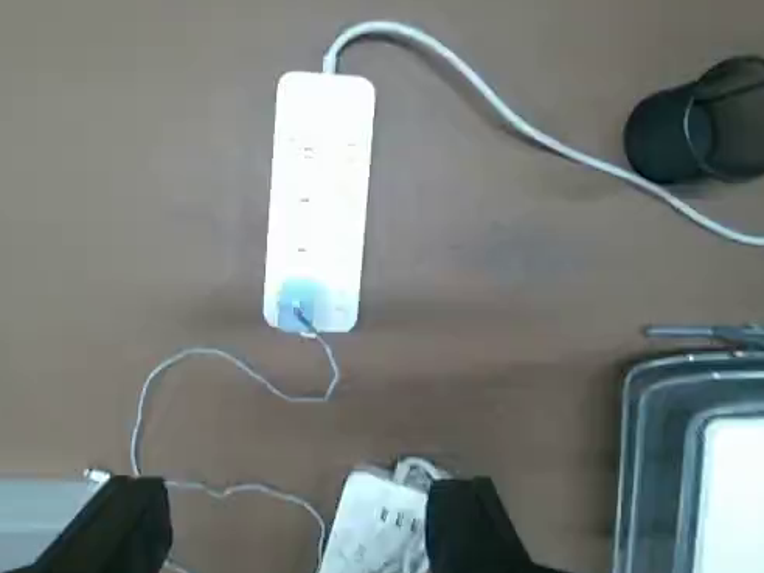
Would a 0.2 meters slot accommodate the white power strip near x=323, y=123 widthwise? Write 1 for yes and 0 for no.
1
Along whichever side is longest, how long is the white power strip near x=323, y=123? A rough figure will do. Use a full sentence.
A ruler laid along the white power strip near x=323, y=123 would read about 0.20 meters.
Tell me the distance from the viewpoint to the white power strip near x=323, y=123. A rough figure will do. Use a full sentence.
Relative to the camera, the white power strip near x=323, y=123 sits at a depth of 0.49 meters.
